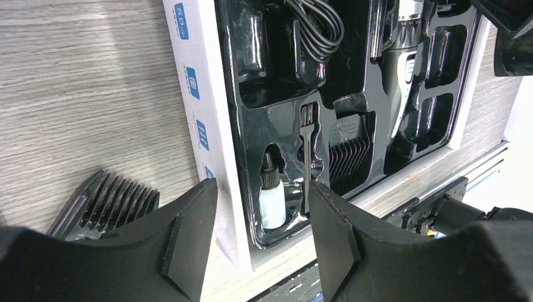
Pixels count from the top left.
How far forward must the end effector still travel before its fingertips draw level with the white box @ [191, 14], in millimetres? Close to 37 mm.
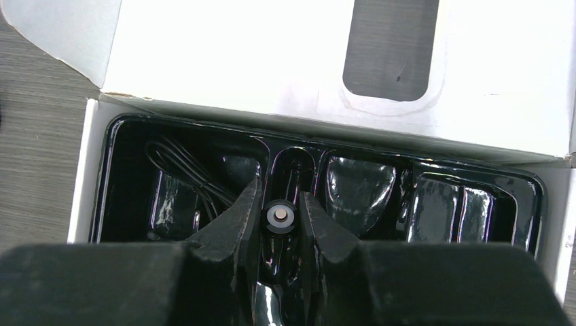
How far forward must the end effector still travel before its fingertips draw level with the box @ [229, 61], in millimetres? Close to 71 mm.
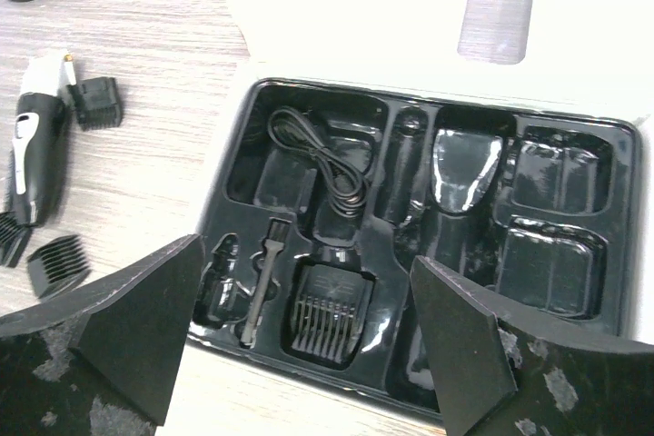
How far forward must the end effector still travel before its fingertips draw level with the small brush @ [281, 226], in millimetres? Close to 79 mm.
